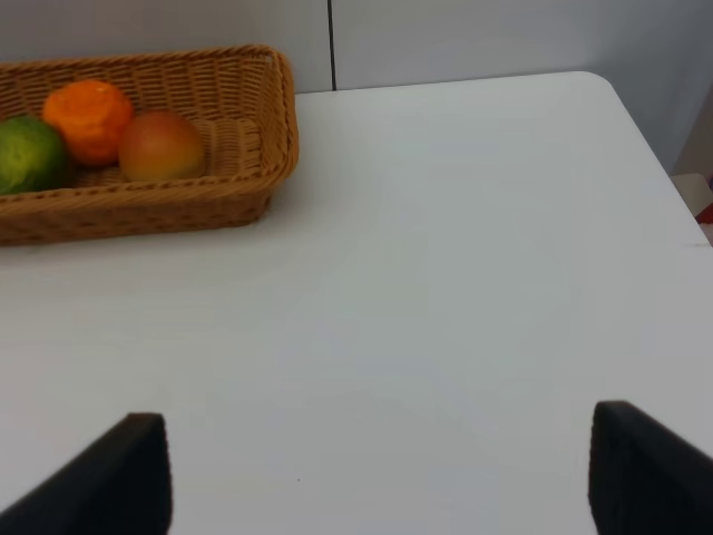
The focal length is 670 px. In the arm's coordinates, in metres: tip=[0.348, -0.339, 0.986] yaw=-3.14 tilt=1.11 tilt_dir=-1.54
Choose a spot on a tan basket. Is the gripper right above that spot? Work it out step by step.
Tan basket: at (168, 201)
Where the gripper would land: below the image
Offset right in the image: about -0.150 m
Offset up in the image: about 0.301 m
Image right, in the arm's axes = (cos(yaw), sin(yaw)) = (cos(-3.14), sin(-3.14)) = (-1.000, -0.002)
Image up, in the arm's axes = (-sin(yaw), cos(yaw)) = (0.002, -1.000)
Move = offset right * image right + offset up * image up = -0.150 * (-1.000, -0.002) + 0.301 * (0.002, -1.000) = (0.151, -0.301) m
Goal = tip + move = (0.348, -0.339) + (0.151, -0.301) = (0.499, -0.640) m
Distance to move = sqrt(0.151^2 + (-0.301)^2) = 0.337 m
Lined up (within 0.02 m)? 0.337 >= 0.02, so no
